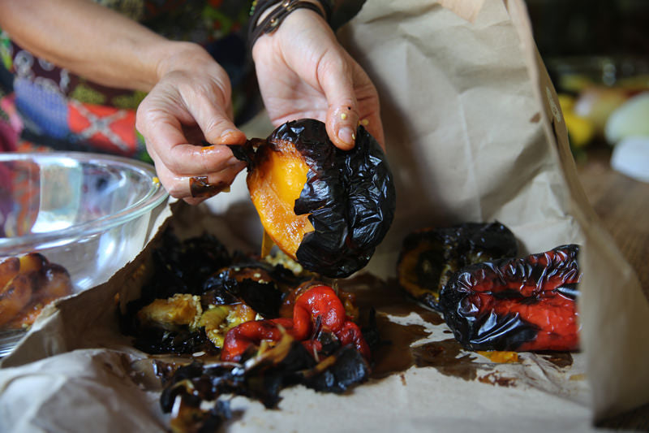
the red roasted pepper @ <298, 326> ↔ the roasted pepper @ <320, 195> distance: 7.8 cm
width of the roasted pepper @ <320, 195>: 8.6 cm
